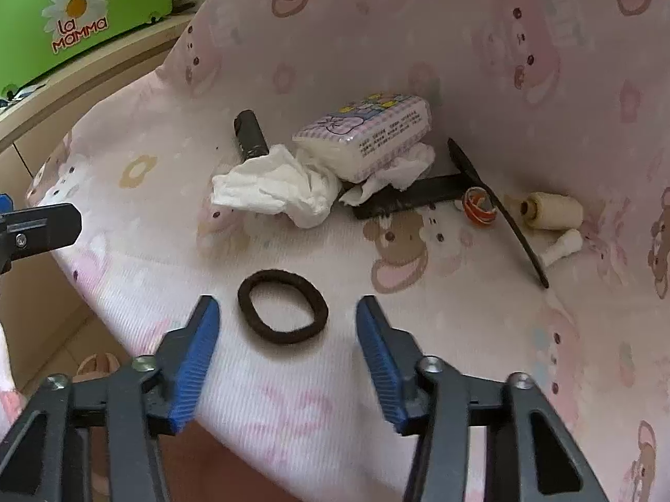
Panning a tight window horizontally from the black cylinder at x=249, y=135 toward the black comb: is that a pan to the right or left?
right
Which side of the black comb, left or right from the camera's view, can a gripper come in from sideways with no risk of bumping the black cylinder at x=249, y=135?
right
